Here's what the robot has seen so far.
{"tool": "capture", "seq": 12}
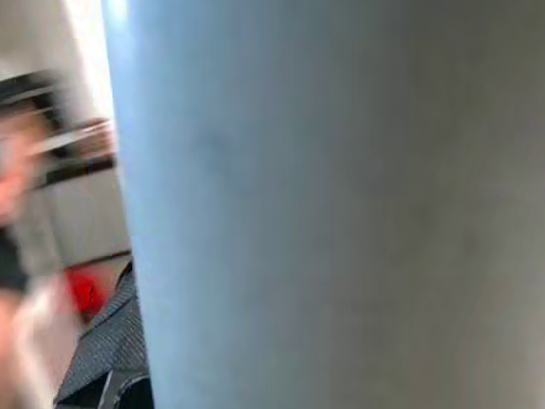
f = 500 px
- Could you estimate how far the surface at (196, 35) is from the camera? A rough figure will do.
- 43mm
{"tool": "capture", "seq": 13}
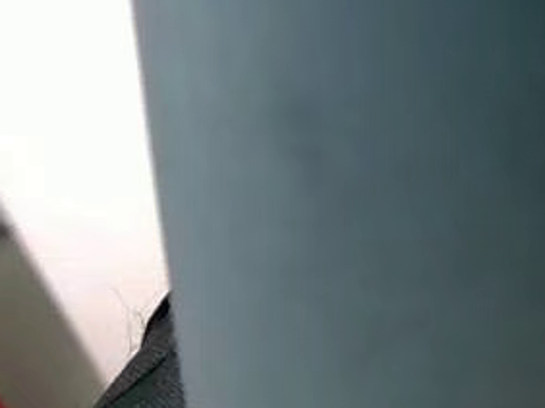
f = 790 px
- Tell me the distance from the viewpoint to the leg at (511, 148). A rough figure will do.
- 42mm
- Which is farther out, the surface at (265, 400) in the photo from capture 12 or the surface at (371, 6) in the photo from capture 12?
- the surface at (265, 400) in the photo from capture 12
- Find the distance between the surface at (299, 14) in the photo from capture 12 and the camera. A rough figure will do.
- 40mm
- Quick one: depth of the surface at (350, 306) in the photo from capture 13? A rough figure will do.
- 50mm
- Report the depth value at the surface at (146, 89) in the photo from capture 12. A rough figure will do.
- 49mm
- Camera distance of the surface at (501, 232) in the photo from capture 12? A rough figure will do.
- 47mm
